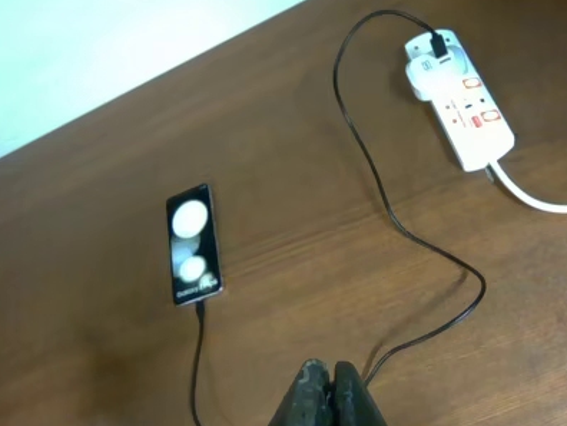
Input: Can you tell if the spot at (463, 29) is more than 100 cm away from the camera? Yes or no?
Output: no
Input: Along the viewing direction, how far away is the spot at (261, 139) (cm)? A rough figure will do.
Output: Close to 68 cm.
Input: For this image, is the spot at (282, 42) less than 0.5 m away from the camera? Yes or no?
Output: no
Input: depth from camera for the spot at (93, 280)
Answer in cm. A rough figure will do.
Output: The spot at (93, 280) sits about 69 cm away.
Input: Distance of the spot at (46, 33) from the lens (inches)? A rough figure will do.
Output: About 28 in from the camera.
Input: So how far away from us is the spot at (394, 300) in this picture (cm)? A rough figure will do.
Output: 50 cm.
